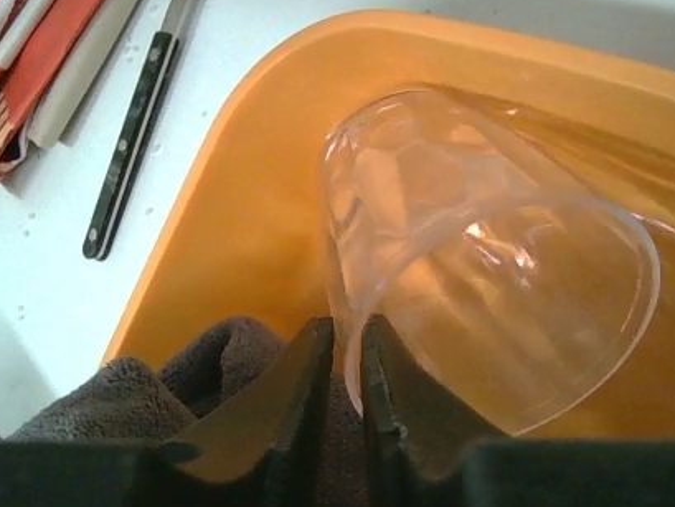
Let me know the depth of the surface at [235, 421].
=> About 8.7 cm.
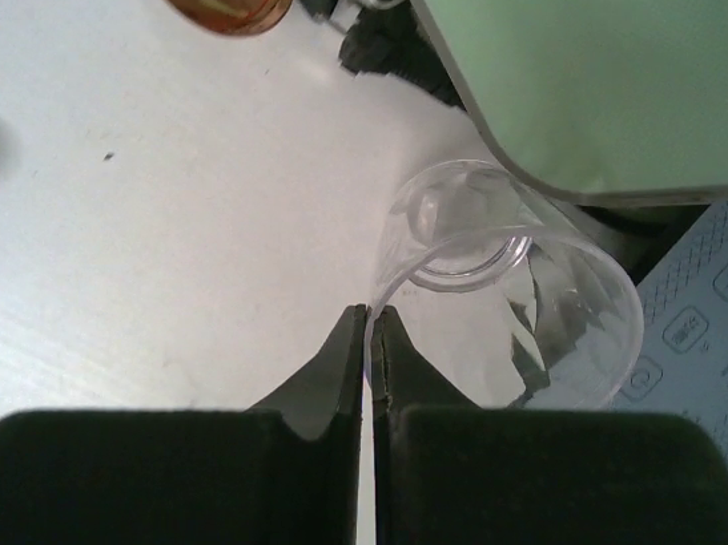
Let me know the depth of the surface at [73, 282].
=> About 19.1 cm.
